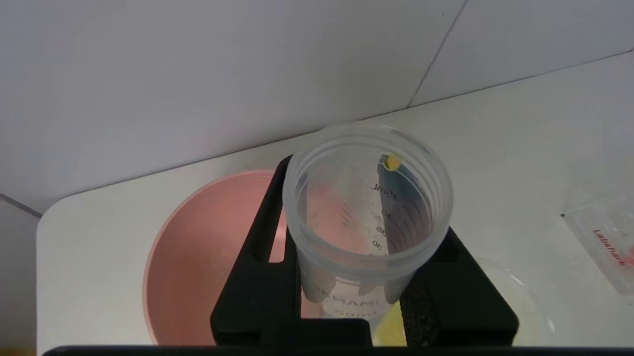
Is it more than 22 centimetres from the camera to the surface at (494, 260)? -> yep
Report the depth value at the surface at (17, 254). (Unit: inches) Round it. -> 13 inches
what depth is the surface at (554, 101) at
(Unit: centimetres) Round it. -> 42 centimetres
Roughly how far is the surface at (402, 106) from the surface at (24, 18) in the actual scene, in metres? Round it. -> 0.33 metres
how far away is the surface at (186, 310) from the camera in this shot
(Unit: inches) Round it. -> 9 inches
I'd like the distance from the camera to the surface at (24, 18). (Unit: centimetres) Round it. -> 15 centimetres
